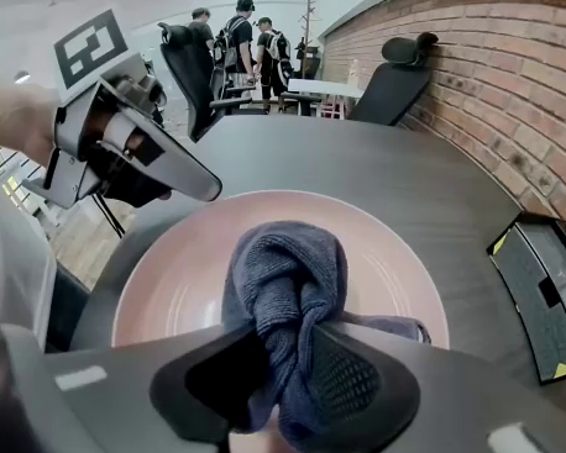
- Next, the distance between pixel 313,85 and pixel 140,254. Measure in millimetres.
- ~1581mm
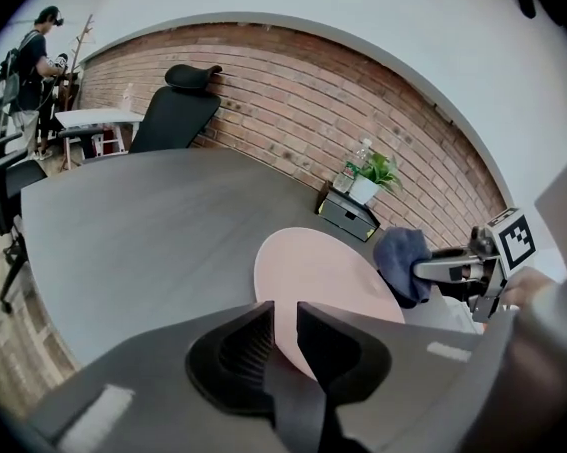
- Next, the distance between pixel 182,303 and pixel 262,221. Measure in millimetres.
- ~213mm
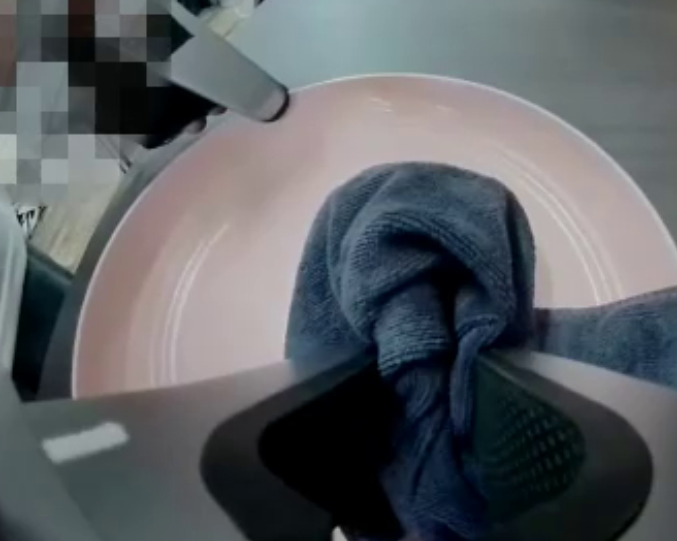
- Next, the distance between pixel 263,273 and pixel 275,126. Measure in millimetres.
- ~84mm
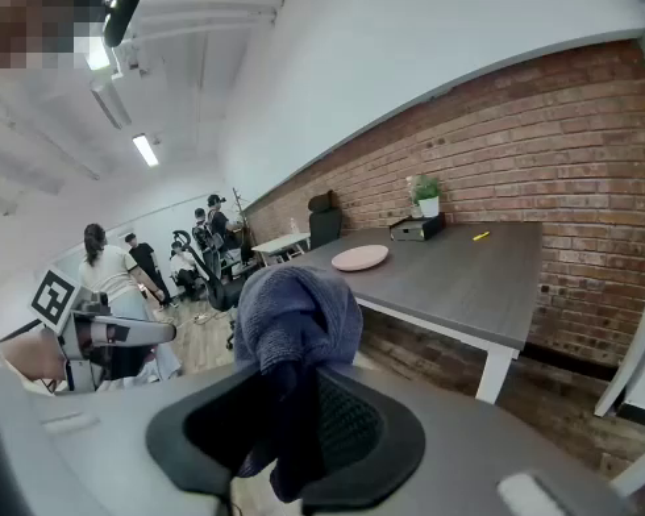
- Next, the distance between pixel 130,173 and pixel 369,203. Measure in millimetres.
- ~4864mm
